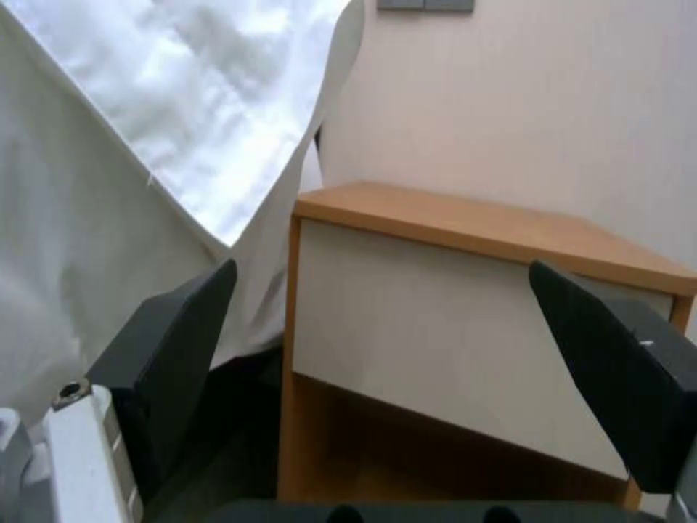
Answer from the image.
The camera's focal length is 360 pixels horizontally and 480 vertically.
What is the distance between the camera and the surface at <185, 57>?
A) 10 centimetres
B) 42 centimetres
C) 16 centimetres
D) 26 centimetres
C) 16 centimetres
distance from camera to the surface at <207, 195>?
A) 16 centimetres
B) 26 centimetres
A) 16 centimetres
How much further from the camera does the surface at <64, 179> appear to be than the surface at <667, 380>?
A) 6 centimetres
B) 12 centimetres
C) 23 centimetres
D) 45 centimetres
B) 12 centimetres
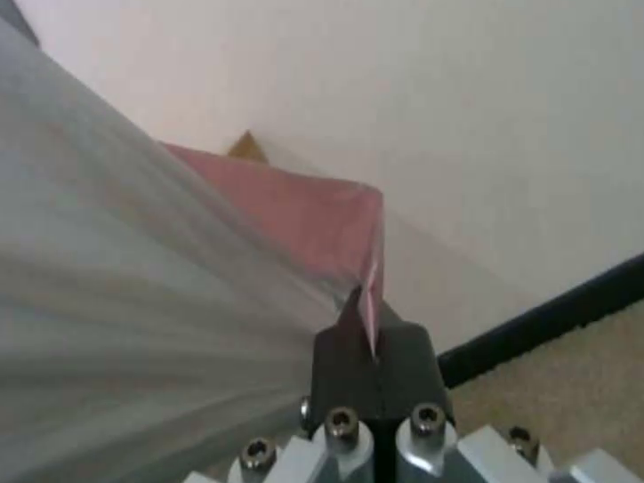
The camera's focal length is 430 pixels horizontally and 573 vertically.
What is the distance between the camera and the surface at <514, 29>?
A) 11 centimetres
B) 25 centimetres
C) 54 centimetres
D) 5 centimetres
C) 54 centimetres
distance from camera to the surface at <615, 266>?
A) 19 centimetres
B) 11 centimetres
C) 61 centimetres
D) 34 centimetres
C) 61 centimetres
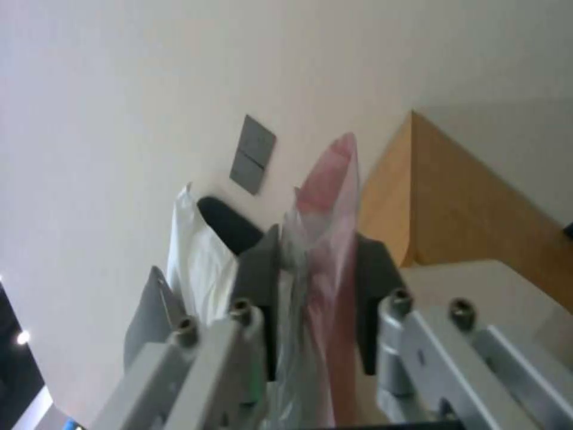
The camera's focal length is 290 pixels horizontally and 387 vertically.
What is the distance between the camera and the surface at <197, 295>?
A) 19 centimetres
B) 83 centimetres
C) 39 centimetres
B) 83 centimetres
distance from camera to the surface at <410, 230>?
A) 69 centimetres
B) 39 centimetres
B) 39 centimetres
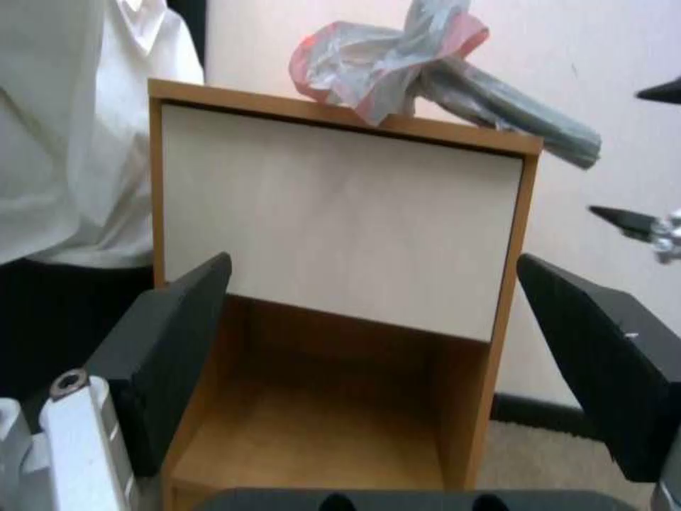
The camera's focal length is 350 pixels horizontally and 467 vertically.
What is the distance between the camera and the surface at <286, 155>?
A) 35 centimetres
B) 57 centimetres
A) 35 centimetres
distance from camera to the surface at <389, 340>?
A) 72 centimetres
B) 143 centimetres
A) 72 centimetres
